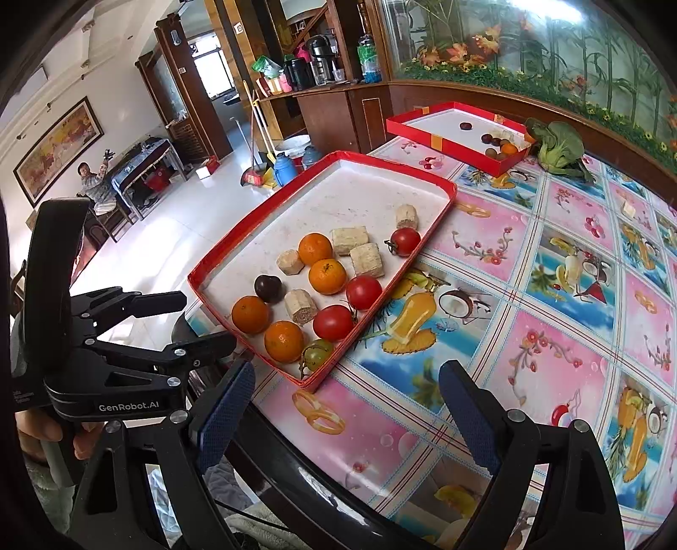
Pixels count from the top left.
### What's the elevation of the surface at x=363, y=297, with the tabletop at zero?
0.024 meters.

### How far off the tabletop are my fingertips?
0.082 meters.

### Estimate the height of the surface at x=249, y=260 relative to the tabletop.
0.015 meters.

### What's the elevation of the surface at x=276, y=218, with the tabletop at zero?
0.019 meters.

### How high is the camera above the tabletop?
0.204 meters.

